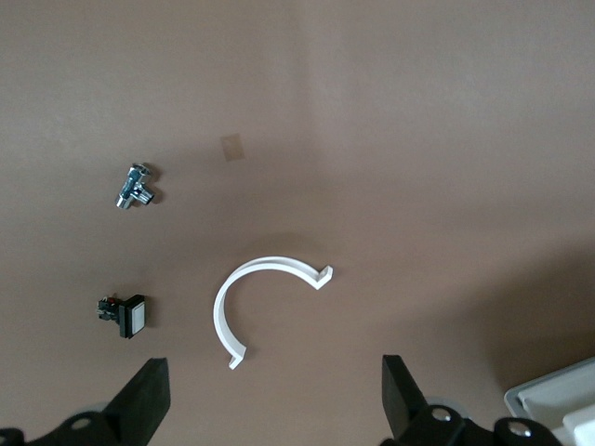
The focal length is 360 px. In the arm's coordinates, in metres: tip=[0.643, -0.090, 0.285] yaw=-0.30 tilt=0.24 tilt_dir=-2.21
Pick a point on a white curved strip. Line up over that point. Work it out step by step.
White curved strip: at (294, 267)
Where the gripper would land: (310, 205)
Gap right in the picture ~ -0.020 m
Gap up in the picture ~ -0.075 m
Picture right, in the arm's axes = (cos(yaw), sin(yaw)) = (cos(-0.30), sin(-0.30)) = (0.955, -0.296)
Picture up, in the arm's axes = (-sin(yaw), cos(yaw)) = (0.296, 0.955)
Move = gap right * picture right + gap up * picture up = -0.020 * (0.955, -0.296) + (-0.075) * (0.296, 0.955) = (-0.041, -0.066) m
Target = tip + move = (0.643, -0.090) + (-0.041, -0.066) = (0.602, -0.156) m
Distance to move = sqrt((-0.041)**2 + (-0.066)**2) = 0.078 m
Lined up already (within 0.02 m)? 0.078 >= 0.02, so no
